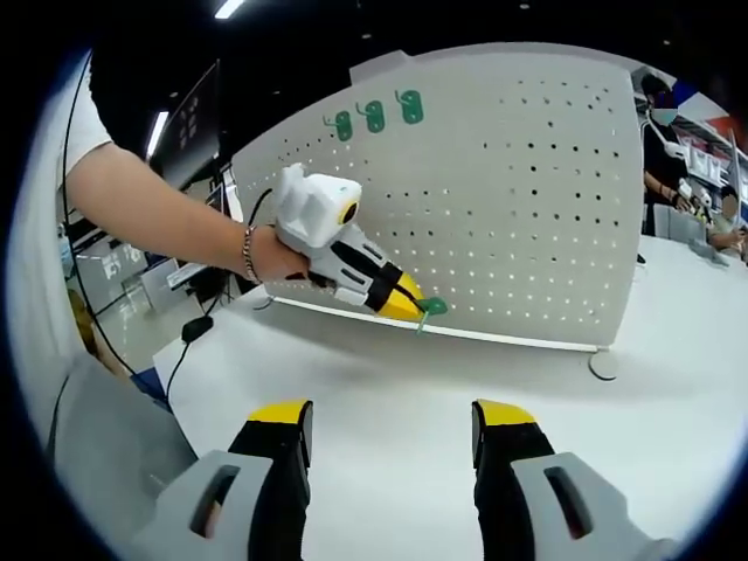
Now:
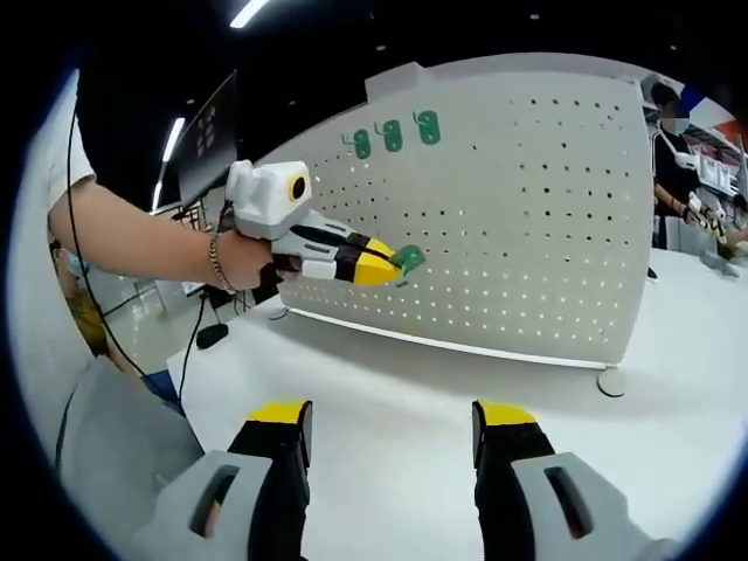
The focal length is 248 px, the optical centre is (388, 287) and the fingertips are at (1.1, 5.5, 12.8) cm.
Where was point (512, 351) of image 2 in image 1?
[501, 333]
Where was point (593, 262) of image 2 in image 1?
[582, 241]
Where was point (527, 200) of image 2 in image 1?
[514, 178]
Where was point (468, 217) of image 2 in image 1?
[452, 196]
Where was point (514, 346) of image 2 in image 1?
[504, 329]
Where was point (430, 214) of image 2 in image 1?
[413, 194]
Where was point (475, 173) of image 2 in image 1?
[459, 152]
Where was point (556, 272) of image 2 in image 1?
[545, 252]
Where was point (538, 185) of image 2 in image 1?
[524, 163]
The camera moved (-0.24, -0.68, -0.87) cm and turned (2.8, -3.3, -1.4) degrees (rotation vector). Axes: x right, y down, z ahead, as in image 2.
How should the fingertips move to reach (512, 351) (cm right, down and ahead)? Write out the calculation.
In image 1: (501, 333)
Lens distortion: too large to triangulate
Depth ≈ 31.5 cm
Right of the camera ≈ 17.8 cm
Down from the camera ≈ 9.1 cm
Offset = (right, down, depth) − fingertips = (17.8, 9.1, 31.5) − (1.1, 5.5, 12.8) = (16.7, 3.6, 18.7) cm
If I closed now, would that point be between the fingertips? no
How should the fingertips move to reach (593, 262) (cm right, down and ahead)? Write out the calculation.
In image 1: (582, 241)
Lens distortion: too large to triangulate
Depth ≈ 21.2 cm
Right of the camera ≈ 23.6 cm
Down from the camera ≈ -2.9 cm
Offset = (right, down, depth) − fingertips = (23.6, -2.9, 21.2) − (1.1, 5.5, 12.8) = (22.5, -8.4, 8.4) cm
If I closed now, would that point be between the fingertips? no
